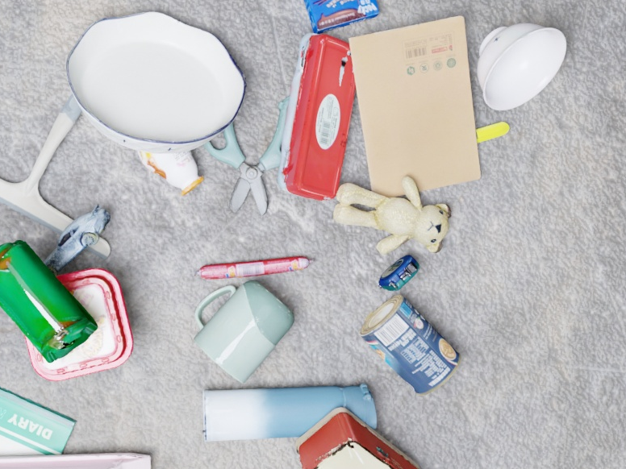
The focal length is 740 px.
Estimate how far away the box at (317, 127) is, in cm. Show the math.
Edges: (331, 36), (305, 197)
Physical span parallel to the image plane: about 20.4 cm
Apparent span = sqrt((331 - 305)^2 + (197 - 36)^2) = 163 px
Distance = focal length * physical span / apparent span = 740 * 20.4 / 163 = 92.6 cm
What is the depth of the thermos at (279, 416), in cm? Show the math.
Edges: (203, 416), (376, 410)
Physical span parallel to the image plane: about 21.8 cm
Apparent span = sqrt((376 - 203)^2 + (416 - 410)^2) = 173 px
Distance = focal length * physical span / apparent span = 740 * 21.8 / 173 = 93.2 cm
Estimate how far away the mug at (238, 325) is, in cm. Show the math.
Edges: (266, 288), (208, 357)
Physical span parallel to the image plane: about 11.2 cm
Apparent span = sqrt((266 - 208)^2 + (357 - 288)^2) = 90 px
Distance = focal length * physical span / apparent span = 740 * 11.2 / 90 = 92.1 cm
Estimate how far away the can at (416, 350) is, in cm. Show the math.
Edges: (374, 309), (444, 381)
Physical span parallel to the image plane: about 12.7 cm
Apparent span = sqrt((444 - 374)^2 + (381 - 309)^2) = 100 px
Distance = focal length * physical span / apparent span = 740 * 12.7 / 100 = 94.0 cm
